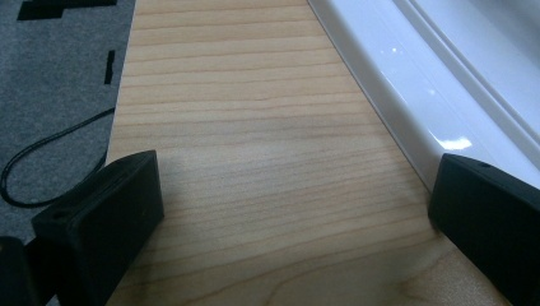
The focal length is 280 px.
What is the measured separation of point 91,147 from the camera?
2.467 ft

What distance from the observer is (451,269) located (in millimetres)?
91

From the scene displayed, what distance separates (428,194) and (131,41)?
147 millimetres

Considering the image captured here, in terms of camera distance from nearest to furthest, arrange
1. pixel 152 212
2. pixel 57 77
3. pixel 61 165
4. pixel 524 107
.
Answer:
pixel 152 212 < pixel 524 107 < pixel 61 165 < pixel 57 77

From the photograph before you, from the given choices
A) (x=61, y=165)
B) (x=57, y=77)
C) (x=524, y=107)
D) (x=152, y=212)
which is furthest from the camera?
(x=57, y=77)

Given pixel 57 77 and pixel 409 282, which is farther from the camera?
pixel 57 77

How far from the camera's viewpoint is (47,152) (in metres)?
0.745

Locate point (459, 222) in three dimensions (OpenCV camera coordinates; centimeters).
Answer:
(5.4, 2.0, 7.9)

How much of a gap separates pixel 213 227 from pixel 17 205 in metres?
0.856

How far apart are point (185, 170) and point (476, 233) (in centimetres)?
9.5

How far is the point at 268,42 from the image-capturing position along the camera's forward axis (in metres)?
0.132

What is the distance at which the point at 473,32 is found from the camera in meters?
0.132

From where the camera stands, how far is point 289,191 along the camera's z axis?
4.01 inches

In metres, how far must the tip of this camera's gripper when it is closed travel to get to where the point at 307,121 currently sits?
0.021

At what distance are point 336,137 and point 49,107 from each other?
38.25 inches

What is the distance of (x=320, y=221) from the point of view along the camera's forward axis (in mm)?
97

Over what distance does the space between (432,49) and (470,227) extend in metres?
0.089

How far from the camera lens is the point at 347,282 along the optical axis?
0.294 feet

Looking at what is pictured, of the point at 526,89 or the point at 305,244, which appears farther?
the point at 526,89

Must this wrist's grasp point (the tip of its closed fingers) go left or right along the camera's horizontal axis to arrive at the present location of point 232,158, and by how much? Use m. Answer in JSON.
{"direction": "left", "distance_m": 0.024}

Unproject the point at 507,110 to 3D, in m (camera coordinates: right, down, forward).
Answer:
(0.089, -0.016, 0.103)

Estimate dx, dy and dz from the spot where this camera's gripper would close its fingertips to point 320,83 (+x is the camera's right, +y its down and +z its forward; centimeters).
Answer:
(1.3, -3.8, 0.8)

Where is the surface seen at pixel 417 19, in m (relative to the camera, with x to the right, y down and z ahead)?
(0.071, -0.065, 0.133)

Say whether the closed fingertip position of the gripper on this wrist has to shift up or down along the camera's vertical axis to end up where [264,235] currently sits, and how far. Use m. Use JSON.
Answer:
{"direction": "down", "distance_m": 0.021}

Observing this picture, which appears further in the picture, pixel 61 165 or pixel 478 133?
pixel 61 165

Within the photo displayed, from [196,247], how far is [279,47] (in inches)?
3.72

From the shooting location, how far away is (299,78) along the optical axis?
12.3 cm
